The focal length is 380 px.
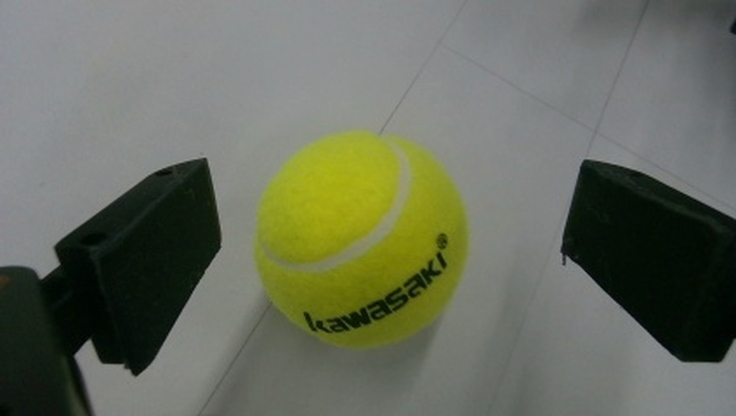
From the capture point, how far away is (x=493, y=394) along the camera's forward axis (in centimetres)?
14.3

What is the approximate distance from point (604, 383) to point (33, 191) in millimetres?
235

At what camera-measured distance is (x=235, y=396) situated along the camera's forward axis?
12.9cm

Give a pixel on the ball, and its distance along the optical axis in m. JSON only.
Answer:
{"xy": [360, 236], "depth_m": 0.090}

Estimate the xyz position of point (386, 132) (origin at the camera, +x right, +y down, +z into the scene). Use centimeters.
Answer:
(0.8, -3.5, 17.3)

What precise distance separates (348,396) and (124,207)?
4.00 inches

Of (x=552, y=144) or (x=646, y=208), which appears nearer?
(x=646, y=208)

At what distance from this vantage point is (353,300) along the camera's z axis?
0.09 m

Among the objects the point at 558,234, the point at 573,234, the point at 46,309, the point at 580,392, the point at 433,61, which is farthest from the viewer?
the point at 433,61

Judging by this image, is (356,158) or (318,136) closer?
(356,158)

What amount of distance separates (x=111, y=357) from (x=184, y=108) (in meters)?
0.12

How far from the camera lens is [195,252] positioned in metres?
0.08

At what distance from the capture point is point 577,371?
0.15m

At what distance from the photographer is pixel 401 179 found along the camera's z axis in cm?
9.6

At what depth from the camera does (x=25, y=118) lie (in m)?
0.15

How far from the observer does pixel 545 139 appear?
0.19 meters

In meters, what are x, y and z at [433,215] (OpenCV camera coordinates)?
(0.017, 0.002, 0.097)

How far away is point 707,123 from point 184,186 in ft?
0.86
